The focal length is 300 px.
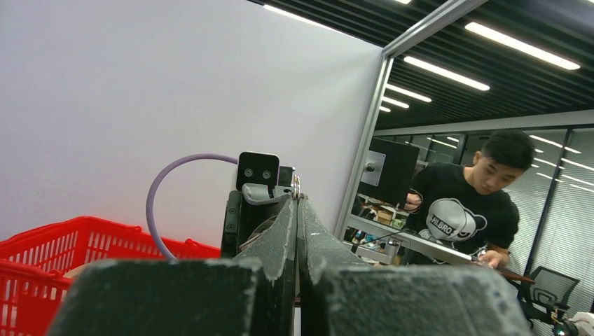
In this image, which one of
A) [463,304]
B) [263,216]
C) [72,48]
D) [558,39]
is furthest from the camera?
[558,39]

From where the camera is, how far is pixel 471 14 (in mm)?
2540

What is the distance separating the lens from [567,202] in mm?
3687

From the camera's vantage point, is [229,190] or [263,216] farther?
[229,190]

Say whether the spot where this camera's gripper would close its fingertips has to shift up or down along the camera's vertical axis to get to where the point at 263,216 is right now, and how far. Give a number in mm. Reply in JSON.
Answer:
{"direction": "down", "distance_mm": 20}

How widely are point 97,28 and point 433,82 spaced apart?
13.463 feet

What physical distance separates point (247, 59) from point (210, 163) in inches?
12.21

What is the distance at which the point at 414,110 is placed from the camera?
5191mm

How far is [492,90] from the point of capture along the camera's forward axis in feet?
12.441

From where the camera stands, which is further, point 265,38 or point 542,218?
point 542,218

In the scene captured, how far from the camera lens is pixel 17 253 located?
2.013ft

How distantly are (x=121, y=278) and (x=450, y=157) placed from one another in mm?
5577

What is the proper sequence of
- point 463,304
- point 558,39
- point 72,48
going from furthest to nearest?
point 558,39, point 72,48, point 463,304

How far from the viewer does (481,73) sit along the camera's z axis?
345.6 centimetres

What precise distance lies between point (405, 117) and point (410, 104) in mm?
510

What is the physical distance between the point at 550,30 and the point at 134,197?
3188 millimetres

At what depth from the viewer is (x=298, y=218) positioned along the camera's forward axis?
11.8 cm

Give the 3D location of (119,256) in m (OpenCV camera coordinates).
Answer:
(-0.499, 0.241, 0.821)

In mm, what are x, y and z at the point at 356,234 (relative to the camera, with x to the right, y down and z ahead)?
(199, 240, 1095)

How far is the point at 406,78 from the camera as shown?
13.763 feet

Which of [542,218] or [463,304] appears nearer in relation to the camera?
[463,304]

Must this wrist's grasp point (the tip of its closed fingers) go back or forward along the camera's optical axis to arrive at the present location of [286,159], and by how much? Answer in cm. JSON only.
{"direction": "forward", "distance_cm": 74.2}

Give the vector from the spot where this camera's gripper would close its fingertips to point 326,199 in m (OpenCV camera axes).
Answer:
(0.075, 0.076, 0.772)

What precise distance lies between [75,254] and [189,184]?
34.1 centimetres

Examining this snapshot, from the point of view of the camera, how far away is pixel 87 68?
782 mm

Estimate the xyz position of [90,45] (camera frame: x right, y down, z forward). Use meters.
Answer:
(-0.550, -0.320, 0.777)

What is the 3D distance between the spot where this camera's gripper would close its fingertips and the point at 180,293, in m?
0.119
